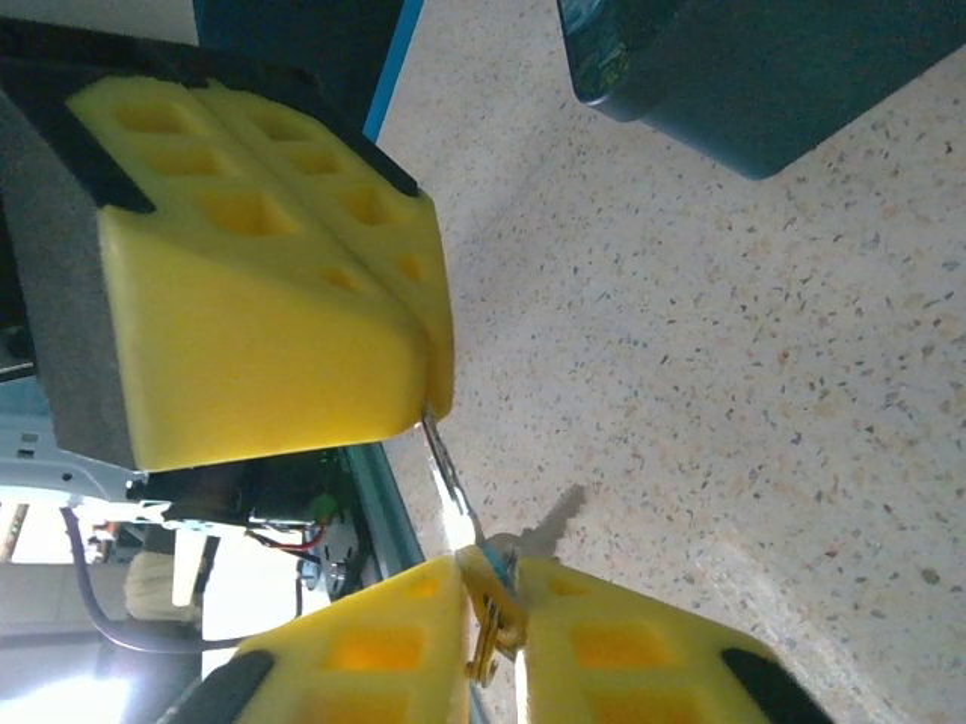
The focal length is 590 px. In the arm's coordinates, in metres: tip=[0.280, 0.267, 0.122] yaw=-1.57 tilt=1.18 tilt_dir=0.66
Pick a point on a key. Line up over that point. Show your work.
Key: pixel (483, 649)
Spot straight below the gripper: (857, 585)
Gap right in the image ~ 0.014 m (measured in the arm's xy plane; from this camera angle, the point appears left of the landing spot)
Gap up in the image ~ -0.007 m
Image right, in the arm's axes = (cos(yaw), sin(yaw)) = (cos(-1.57), sin(-1.57)) = (0.001, -1.000)
Image up, in the arm's axes = (-sin(yaw), cos(yaw)) = (1.000, 0.001)
Move = gap right * image right + gap up * image up = 0.014 * (0.001, -1.000) + (-0.007) * (1.000, 0.001) = (-0.007, -0.014) m
New position = tip + move = (0.280, 0.267) + (-0.007, -0.014) = (0.273, 0.253) m
Length of the move = sqrt((-0.007)**2 + (-0.014)**2) = 0.016 m
Lined up to begin with (within 0.02 m)? 0.016 < 0.02, so yes
